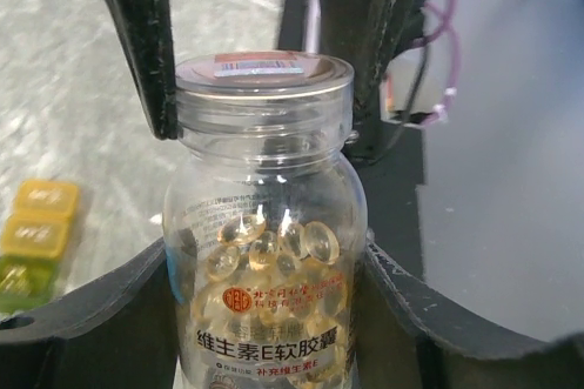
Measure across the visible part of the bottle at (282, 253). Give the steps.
Real size ≈ 4.5 cm
Opposite edges: (167, 253), (360, 253)
Size in pixels = 360 - 167 = 193 px
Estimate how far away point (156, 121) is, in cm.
9.1
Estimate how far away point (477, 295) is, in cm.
38.5
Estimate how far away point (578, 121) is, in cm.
51.9
